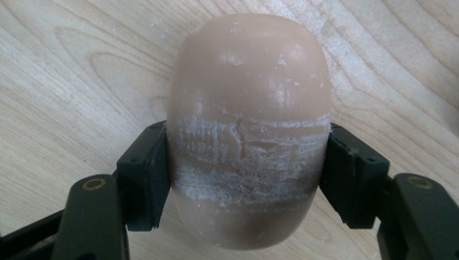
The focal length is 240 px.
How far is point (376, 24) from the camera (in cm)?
9.4
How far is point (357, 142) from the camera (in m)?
0.078
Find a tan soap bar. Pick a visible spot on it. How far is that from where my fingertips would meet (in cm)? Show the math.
Where the fingertips would meet: at (247, 143), depth ≈ 11.2 cm
Tan soap bar: at (249, 125), depth ≈ 6.7 cm
Forward = object depth - fingertip depth = 6.7 - 11.2 = -4.5 cm
Right of the fingertips ≈ -0.3 cm
Down from the fingertips ≈ -0.8 cm
Total distance = √(forward² + right² + down²) = √((-4.5)² + (-0.3)² + (-0.8)²) = 4.6 cm
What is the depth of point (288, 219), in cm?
8.0
